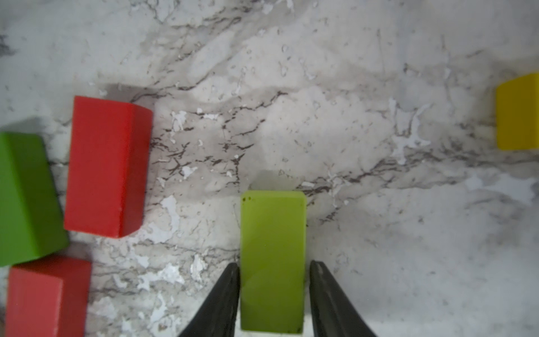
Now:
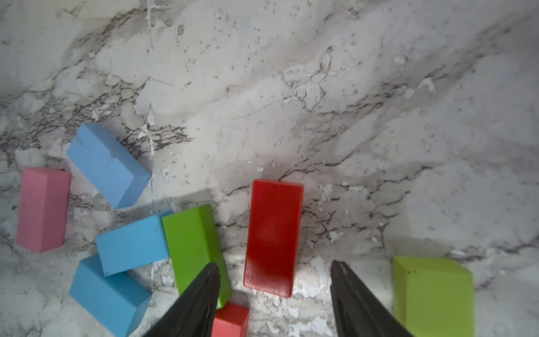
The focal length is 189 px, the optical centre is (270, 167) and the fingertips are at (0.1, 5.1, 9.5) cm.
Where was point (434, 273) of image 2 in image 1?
[269, 199]
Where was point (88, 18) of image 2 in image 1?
out of view
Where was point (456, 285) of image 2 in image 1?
[289, 211]
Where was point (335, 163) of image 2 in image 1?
[189, 86]
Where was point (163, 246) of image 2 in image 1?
out of view
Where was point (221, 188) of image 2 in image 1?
[55, 117]
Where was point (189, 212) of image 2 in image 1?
out of view
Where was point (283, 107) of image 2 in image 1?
[131, 16]
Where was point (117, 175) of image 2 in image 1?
out of view
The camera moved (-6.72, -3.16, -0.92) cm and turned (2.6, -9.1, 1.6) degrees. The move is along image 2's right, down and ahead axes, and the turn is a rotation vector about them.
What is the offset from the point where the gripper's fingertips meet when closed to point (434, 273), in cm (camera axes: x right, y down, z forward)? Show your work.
Match in image 1: (269, 199)
Lens distortion: small
Without the rotation = (269, 199) rotated by (-2.6, 9.1, -1.6) degrees = (300, 208)
Parallax in x = 300 - 434 = -134 px
Pixels from centre = 300 - 270 = 30 px
Depth = (focal length × move right - pixels from centre × move ahead) / parallax = (189 × (-6.72) - 30 × (-0.92)) / (-134) = (-1270.08 - (-27.6)) / (-134) = -1242.48 / (-134) = 9.3 cm
Right of the camera ≈ 8.0 cm
Down from the camera ≈ 4.9 cm
From the fingertips = (right, down, depth) - fingertips = (8.0, 4.9, 9.3) - (0.1, 5.1, 9.5) = (7.9, -0.2, -0.2) cm
Between the fingers? no
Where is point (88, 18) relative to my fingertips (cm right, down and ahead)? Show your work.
Match in image 1: out of view, so can't triangulate
Depth by eye ≈ 15.7 cm
Right of the camera ≈ -15.2 cm
Down from the camera ≈ -11.5 cm
From the fingertips = (right, down, depth) - fingertips = (-15.2, -11.5, 15.7) - (0.1, 5.1, 9.5) = (-15.3, -16.6, 6.2) cm
Between the fingers? no
